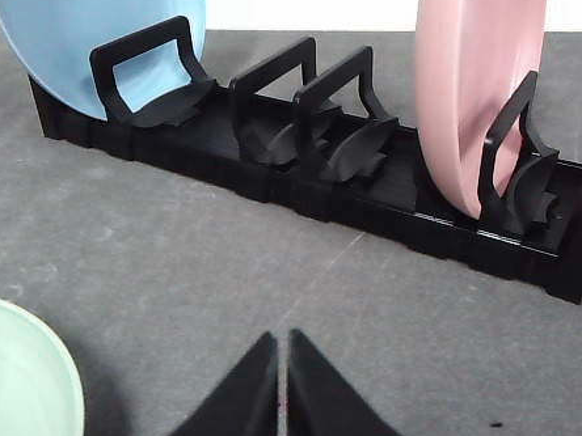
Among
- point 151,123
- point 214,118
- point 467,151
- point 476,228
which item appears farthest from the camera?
point 214,118

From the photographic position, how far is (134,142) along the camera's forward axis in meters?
0.432

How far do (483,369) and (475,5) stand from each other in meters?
0.208

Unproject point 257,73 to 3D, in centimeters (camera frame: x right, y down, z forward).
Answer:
(-2.1, -9.3, 37.9)

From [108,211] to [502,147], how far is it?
0.254 m

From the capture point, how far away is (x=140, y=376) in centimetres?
27.0

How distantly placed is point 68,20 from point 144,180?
136mm

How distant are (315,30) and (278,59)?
1.059 feet

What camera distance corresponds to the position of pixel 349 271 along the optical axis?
0.330 m

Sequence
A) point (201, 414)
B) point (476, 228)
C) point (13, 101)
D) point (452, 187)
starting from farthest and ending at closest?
point (13, 101)
point (476, 228)
point (452, 187)
point (201, 414)

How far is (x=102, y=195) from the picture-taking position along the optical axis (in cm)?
39.8

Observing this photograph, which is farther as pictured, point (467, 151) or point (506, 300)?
point (467, 151)

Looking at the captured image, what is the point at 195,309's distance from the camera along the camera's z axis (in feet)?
1.004

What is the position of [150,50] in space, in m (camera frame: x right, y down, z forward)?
(-0.114, -0.136, 0.477)

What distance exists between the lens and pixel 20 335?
264 millimetres

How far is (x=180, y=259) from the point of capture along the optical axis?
340 mm

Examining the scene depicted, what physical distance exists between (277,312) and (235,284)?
0.104 ft

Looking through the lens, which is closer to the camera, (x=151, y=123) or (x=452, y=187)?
(x=452, y=187)

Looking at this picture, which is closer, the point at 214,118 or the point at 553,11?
the point at 214,118

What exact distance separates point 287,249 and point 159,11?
27.1 centimetres

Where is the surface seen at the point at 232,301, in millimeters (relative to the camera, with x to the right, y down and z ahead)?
(-31, 44, 311)

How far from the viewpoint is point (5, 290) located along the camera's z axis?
320 mm

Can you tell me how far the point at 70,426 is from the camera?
22.5 centimetres
